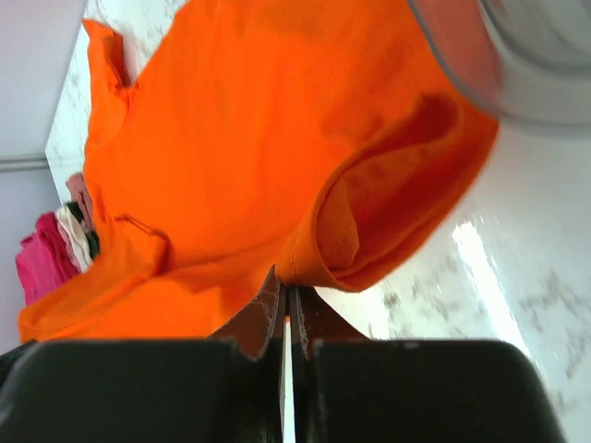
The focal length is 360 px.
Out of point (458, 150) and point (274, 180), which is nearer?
point (458, 150)

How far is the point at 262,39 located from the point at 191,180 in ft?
0.550

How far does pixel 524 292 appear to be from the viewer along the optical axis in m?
0.182

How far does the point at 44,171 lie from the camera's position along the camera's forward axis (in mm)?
854

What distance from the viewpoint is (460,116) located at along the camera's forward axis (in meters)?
0.182

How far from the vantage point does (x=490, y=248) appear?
18.9cm

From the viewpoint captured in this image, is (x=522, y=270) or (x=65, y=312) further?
(x=65, y=312)

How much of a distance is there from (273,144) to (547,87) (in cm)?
17.9

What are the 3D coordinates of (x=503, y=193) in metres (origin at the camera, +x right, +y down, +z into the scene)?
(0.105, -0.015, 0.179)

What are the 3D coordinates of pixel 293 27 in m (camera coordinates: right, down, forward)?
(0.000, -0.134, 0.246)

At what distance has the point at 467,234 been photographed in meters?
0.196

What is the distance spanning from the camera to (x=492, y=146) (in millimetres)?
178

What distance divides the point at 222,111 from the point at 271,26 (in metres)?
0.091

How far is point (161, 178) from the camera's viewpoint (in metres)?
0.425

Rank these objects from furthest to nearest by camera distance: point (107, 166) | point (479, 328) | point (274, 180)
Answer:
point (107, 166), point (274, 180), point (479, 328)

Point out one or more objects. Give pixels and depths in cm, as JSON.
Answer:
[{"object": "grey bin", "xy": [540, 54], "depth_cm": 15.6}]

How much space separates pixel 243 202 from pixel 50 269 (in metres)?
0.470

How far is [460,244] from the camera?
0.656 feet
